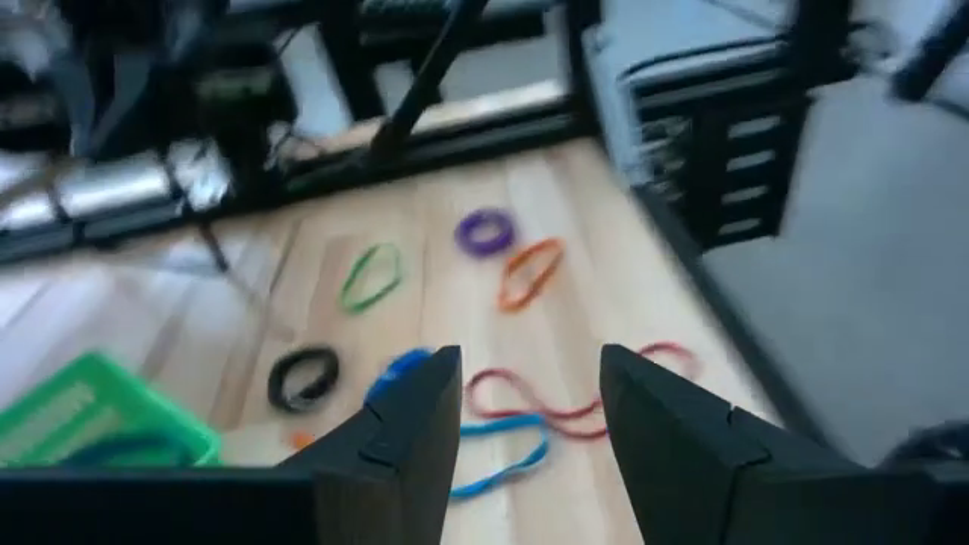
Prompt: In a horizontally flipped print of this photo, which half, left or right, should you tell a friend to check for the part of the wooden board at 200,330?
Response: right

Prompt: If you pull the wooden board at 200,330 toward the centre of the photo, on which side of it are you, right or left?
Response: right

